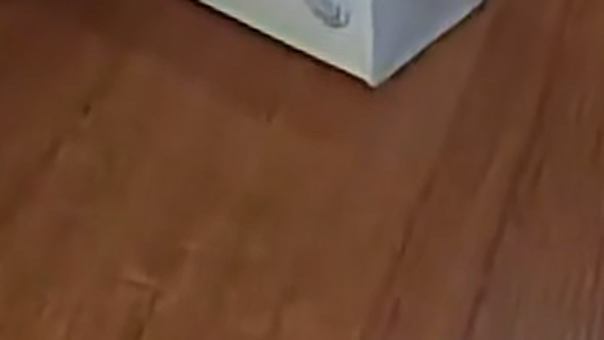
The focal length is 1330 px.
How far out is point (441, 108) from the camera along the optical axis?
19.58 inches

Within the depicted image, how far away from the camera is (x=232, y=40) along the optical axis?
532 millimetres

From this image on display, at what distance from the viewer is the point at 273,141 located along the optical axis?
0.482 meters

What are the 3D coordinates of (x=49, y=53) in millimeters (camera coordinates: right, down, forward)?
(-101, -47, 531)

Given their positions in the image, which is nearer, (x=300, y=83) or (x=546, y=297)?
(x=546, y=297)

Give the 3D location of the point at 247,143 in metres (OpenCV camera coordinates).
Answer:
(-0.020, -0.010, 0.479)

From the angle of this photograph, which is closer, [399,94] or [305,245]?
[305,245]

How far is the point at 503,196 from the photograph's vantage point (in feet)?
1.530

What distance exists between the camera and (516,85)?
1.667 feet

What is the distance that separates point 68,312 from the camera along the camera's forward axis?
1.394ft

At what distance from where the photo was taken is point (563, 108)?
495 mm

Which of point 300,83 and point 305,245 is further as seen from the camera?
point 300,83

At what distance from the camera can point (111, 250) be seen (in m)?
0.442

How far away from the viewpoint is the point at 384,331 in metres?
0.419

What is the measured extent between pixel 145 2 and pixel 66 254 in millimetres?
150

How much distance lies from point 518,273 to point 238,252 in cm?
9.4

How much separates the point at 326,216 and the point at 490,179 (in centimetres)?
6.4

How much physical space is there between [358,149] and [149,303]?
101mm

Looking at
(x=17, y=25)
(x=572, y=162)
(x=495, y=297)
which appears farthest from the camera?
(x=17, y=25)

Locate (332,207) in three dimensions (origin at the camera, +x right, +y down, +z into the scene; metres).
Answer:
(0.010, 0.013, 0.455)

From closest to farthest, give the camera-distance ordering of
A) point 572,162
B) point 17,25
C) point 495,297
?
point 495,297
point 572,162
point 17,25

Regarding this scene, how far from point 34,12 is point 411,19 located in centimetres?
15.9

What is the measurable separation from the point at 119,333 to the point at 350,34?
0.149 m
